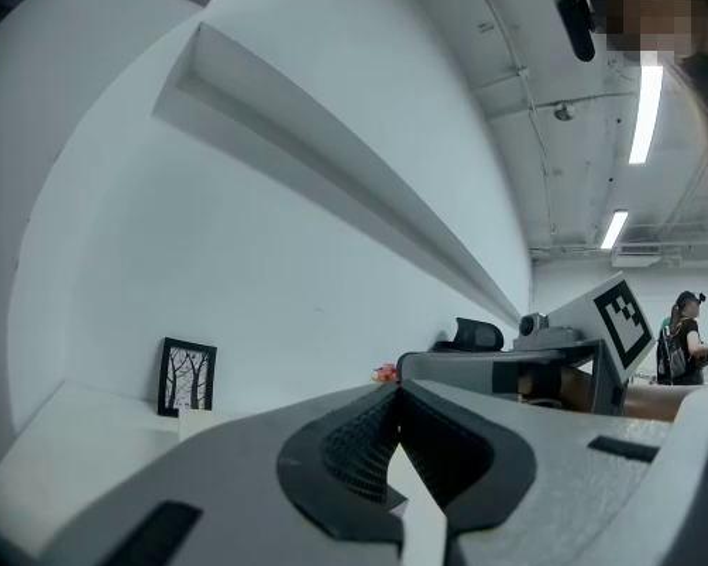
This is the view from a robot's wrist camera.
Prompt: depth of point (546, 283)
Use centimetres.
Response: About 356 centimeters

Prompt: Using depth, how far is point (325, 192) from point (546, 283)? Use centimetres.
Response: About 524 centimeters

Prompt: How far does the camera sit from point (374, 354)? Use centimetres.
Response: About 77 centimeters

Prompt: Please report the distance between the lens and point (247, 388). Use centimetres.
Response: About 48 centimeters

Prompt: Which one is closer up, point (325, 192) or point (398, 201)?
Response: Point (325, 192)

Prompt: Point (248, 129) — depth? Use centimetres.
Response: About 47 centimeters

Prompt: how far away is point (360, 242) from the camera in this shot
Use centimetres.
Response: About 73 centimeters

